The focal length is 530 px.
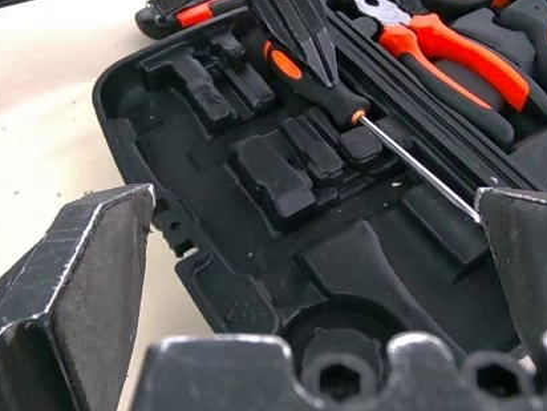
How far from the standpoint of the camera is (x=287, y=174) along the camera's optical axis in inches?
10.01

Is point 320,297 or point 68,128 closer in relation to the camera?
point 320,297

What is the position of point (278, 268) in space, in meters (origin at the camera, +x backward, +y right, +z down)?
(-0.238, 0.002, 0.027)

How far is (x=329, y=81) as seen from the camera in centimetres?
28.6

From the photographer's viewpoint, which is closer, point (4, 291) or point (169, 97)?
point (4, 291)

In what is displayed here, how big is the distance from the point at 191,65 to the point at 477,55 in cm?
16.0

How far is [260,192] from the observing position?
25.6cm

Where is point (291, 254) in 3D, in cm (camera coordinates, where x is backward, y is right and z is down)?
(-24.7, 0.9, 2.2)

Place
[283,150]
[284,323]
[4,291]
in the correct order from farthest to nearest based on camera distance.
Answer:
1. [283,150]
2. [284,323]
3. [4,291]

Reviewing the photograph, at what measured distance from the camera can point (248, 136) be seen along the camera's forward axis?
0.29m

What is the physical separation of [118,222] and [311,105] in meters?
0.22

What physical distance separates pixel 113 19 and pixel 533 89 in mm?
279

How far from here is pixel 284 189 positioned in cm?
25.0

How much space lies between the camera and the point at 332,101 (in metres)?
0.28

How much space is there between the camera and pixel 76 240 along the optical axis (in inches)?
2.74

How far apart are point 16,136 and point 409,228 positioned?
233mm

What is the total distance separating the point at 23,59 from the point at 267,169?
0.21 m

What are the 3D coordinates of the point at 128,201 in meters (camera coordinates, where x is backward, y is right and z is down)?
(-0.090, -0.024, -0.001)

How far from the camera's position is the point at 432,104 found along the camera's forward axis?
26.8 centimetres

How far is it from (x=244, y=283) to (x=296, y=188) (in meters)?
0.05

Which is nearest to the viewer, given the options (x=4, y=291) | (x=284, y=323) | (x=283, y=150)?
(x=4, y=291)

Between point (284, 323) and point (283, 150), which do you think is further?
point (283, 150)

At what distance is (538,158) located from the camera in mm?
249
